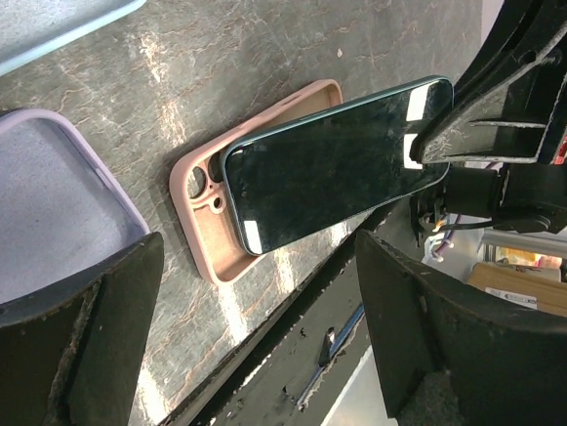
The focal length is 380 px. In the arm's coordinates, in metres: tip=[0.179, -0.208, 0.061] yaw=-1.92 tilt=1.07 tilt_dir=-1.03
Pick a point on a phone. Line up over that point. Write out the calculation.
Phone: at (302, 176)
Going straight down, the gripper lands at: (171, 222)
Offset right in the picture: about 0.065 m
Offset up in the picture: about 0.020 m
Picture right, in the arm's axes = (cos(yaw), sin(yaw)) = (cos(-1.92), sin(-1.92)) = (-0.342, -0.940)
Picture up, in the arm's axes = (-sin(yaw), cos(yaw)) = (0.940, -0.342)
Move = offset right * picture right + offset up * picture up = 0.065 * (-0.342, -0.940) + 0.020 * (0.940, -0.342) = (-0.003, -0.068) m
Goal = tip + move = (0.179, -0.208) + (-0.003, -0.068) = (0.176, -0.276) m
Length of the move = sqrt((-0.003)^2 + (-0.068)^2) = 0.068 m
Lined up before moving (within 0.02 m)? 0.068 >= 0.02, so no
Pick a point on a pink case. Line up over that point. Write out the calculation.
Pink case: at (222, 259)
Going straight down, the gripper lands at: (171, 222)
Offset right in the picture: about 0.032 m
Offset up in the picture: about -0.026 m
Picture right, in the arm's axes = (cos(yaw), sin(yaw)) = (cos(-1.92), sin(-1.92)) = (-0.342, -0.940)
Picture up, in the arm's axes = (-sin(yaw), cos(yaw)) = (0.940, -0.342)
Move = offset right * picture right + offset up * picture up = 0.032 * (-0.342, -0.940) + (-0.026) * (0.940, -0.342) = (-0.035, -0.021) m
Goal = tip + move = (0.179, -0.208) + (-0.035, -0.021) = (0.144, -0.229) m
Length of the move = sqrt((-0.035)^2 + (-0.021)^2) = 0.041 m
Lined up before moving (within 0.02 m)? 0.041 >= 0.02, so no
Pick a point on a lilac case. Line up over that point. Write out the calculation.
Lilac case: at (39, 211)
Going straight down, the gripper lands at: (171, 222)
Offset right in the picture: about -0.060 m
Offset up in the picture: about 0.014 m
Picture right, in the arm's axes = (cos(yaw), sin(yaw)) = (cos(-1.92), sin(-1.92)) = (-0.342, -0.940)
Picture up, in the arm's axes = (-sin(yaw), cos(yaw)) = (0.940, -0.342)
Move = offset right * picture right + offset up * picture up = -0.060 * (-0.342, -0.940) + 0.014 * (0.940, -0.342) = (0.034, 0.052) m
Goal = tip + move = (0.179, -0.208) + (0.034, 0.052) = (0.213, -0.156) m
Length of the move = sqrt(0.034^2 + 0.052^2) = 0.062 m
Lined up before moving (within 0.02 m)? 0.062 >= 0.02, so no
